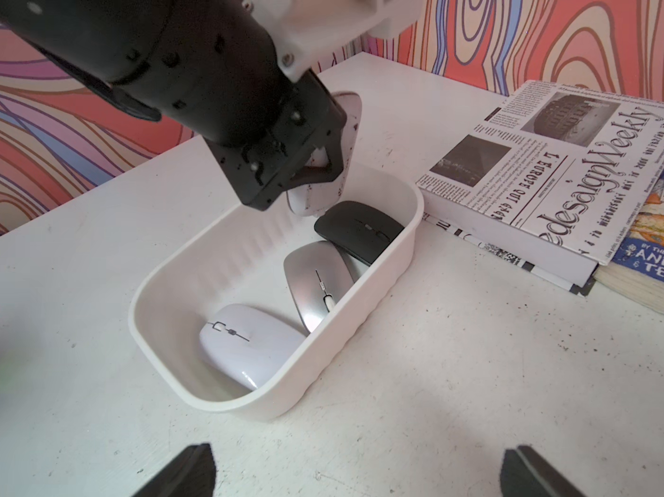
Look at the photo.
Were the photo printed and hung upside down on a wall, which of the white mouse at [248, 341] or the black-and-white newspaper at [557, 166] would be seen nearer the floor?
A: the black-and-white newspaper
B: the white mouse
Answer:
A
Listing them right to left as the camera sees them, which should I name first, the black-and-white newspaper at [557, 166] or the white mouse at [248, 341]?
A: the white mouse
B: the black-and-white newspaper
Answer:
B
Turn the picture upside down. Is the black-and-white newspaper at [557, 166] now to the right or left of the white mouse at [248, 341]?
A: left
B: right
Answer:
A
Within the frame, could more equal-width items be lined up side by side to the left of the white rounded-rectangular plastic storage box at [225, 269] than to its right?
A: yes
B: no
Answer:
B
